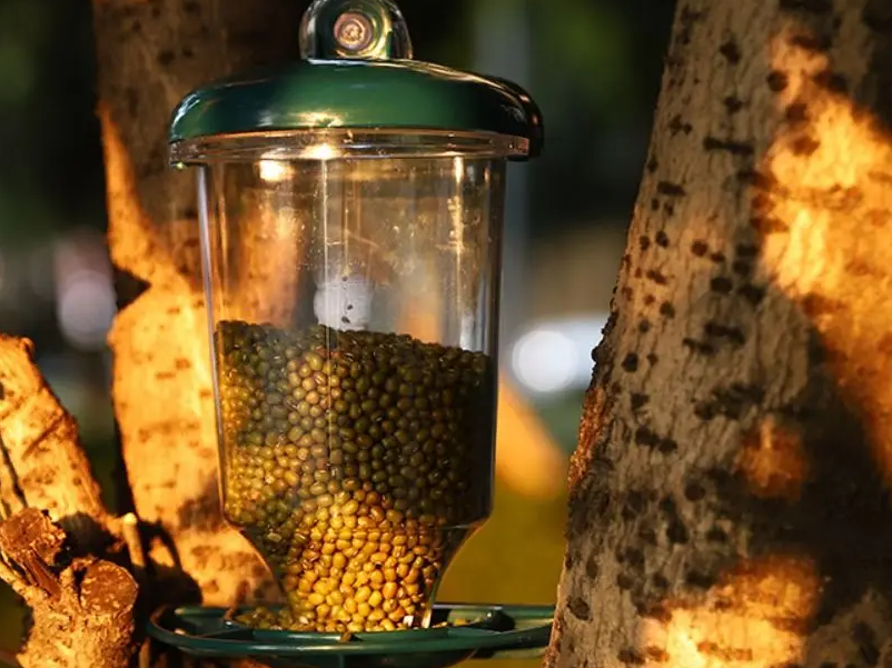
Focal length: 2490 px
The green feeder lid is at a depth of 72 cm.
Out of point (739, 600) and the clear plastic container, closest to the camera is point (739, 600).
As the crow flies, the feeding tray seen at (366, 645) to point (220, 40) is 23 cm.
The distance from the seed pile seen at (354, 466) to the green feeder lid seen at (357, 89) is 14 cm.
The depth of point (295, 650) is 73 cm.
